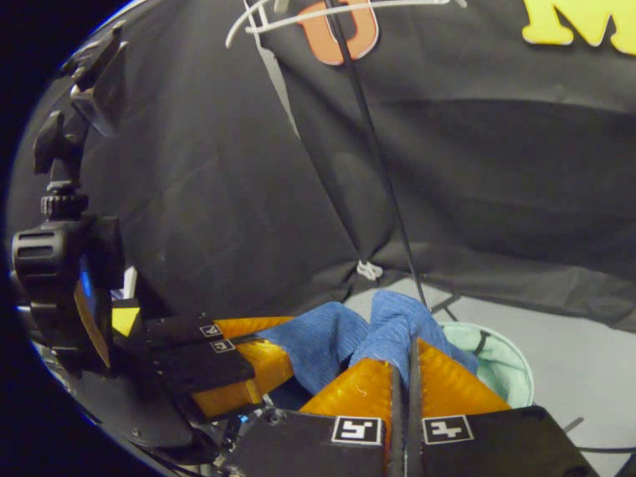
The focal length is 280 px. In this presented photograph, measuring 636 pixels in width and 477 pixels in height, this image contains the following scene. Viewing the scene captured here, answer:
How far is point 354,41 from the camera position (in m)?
0.529

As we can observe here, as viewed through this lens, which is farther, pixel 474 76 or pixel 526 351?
pixel 526 351

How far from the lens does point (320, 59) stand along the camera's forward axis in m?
0.600

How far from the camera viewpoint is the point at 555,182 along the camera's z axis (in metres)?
0.433

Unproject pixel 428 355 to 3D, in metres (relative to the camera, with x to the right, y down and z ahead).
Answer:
(0.051, 0.067, 0.113)

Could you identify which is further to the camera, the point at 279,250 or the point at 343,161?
the point at 279,250

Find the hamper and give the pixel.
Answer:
[505,361]

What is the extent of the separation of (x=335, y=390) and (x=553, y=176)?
67.8 centimetres

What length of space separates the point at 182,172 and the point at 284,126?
17.68 inches

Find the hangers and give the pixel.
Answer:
[351, 2]

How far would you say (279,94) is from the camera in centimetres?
82.4

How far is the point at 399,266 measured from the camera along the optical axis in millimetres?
1251

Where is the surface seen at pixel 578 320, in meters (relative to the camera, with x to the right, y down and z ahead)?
(0.996, 0.399, 0.630)

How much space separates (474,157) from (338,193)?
55.4 centimetres

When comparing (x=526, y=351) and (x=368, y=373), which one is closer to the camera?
(x=368, y=373)

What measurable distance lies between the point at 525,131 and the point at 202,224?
1.117m

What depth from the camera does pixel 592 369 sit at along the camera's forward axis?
1.474 feet

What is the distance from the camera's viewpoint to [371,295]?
1348 millimetres

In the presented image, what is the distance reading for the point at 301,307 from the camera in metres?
1.360
